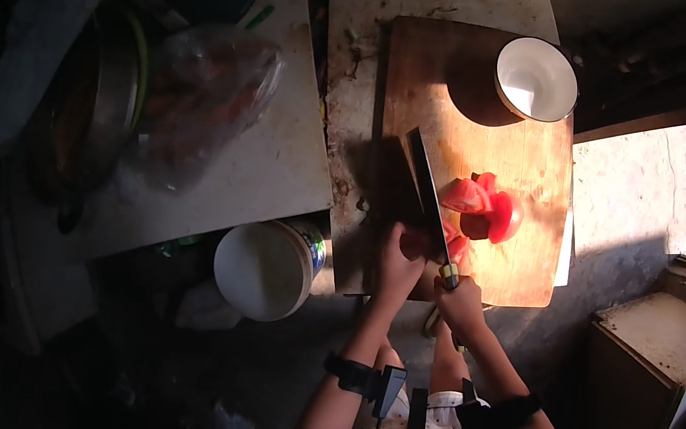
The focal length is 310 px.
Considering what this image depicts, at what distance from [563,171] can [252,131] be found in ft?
1.753

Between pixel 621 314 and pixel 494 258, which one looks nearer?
pixel 494 258

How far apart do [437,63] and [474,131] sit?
0.420ft

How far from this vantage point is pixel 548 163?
0.443 m

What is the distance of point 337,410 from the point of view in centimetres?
30.5

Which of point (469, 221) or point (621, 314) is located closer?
point (469, 221)

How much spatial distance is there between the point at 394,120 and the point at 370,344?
33.1 centimetres

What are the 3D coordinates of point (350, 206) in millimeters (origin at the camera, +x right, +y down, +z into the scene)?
(12, -13, 510)

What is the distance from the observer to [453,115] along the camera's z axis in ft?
1.492

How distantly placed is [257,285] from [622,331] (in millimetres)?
1587

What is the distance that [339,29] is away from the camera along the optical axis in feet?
1.585

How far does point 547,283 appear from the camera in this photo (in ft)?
1.532

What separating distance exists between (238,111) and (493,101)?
0.393m

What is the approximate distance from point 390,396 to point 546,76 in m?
0.538

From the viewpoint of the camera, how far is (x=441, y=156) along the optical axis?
0.464m

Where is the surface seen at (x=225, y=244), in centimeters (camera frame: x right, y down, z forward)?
(-40.9, 9.7, 101.5)

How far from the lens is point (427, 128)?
1.508 ft

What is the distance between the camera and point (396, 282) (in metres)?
0.392

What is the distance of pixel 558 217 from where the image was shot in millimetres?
450

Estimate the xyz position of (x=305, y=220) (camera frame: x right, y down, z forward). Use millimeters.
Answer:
(-142, 20, 1154)
